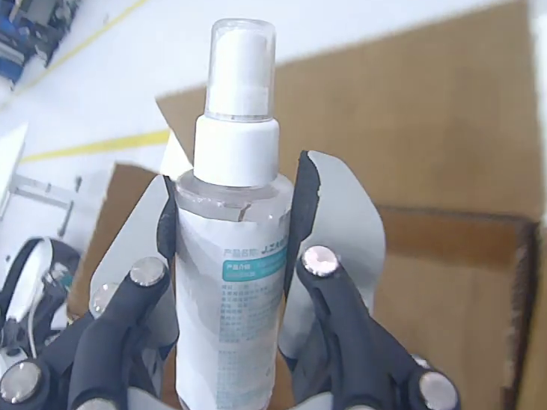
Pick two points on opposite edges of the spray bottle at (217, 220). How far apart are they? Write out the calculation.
Actual size ≈ 3.4 cm
Edge pixels: (177, 220), (288, 221)
Size in pixels = √((288 − 177)² + (221 − 220)²) = 111 px
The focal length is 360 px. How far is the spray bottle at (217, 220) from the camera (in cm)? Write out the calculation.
Depth = focal length × actual size / size in pixels = 360 × 3.4 / 111 = 11.0 cm
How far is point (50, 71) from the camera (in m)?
4.684
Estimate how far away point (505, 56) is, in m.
0.155
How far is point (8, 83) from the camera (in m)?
5.868
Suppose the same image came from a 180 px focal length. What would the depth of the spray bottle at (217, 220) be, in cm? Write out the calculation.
Depth = focal length × actual size / size in pixels = 180 × 3.4 / 111 = 5.5 cm
